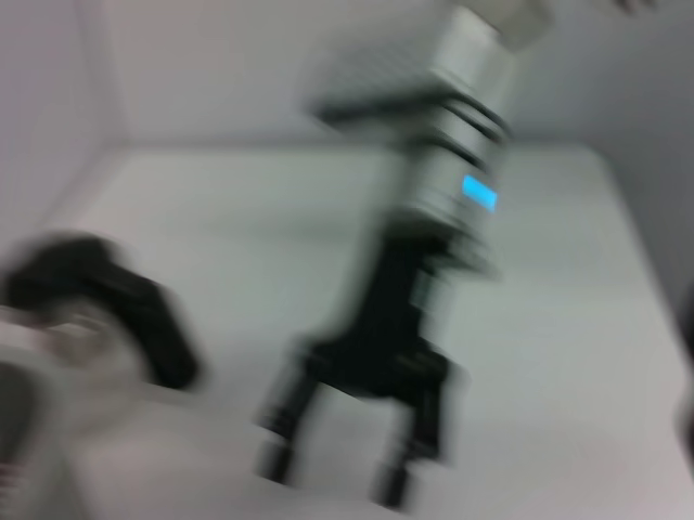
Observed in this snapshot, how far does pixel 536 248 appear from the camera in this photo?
60.5 centimetres

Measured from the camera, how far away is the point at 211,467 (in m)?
0.434

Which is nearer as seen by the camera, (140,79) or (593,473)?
(593,473)

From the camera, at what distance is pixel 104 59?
2.468 ft

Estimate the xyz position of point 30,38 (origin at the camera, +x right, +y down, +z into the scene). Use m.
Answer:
(-0.294, -0.216, 0.636)

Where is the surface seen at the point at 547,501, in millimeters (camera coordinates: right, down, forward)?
(125, 143, 402)

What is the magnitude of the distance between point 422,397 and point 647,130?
0.606 metres

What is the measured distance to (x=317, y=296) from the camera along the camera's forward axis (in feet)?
1.864

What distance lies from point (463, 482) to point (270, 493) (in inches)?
4.75

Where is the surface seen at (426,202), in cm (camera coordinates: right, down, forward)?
(4.3, -3.1, 32.7)

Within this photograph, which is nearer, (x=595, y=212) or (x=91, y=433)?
(x=91, y=433)

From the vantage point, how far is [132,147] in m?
0.806

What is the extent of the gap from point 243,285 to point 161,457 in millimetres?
183

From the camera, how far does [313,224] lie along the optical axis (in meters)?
0.655

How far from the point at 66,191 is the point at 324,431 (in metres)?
0.429

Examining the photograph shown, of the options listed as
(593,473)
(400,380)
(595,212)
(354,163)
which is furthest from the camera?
(354,163)

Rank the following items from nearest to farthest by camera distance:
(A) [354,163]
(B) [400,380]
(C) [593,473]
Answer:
(B) [400,380], (C) [593,473], (A) [354,163]

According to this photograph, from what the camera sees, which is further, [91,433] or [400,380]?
[91,433]

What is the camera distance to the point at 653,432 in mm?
438

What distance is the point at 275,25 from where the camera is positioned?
0.721 metres

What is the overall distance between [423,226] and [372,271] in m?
0.035

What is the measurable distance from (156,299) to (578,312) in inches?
12.93

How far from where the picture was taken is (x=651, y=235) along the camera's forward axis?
894 mm
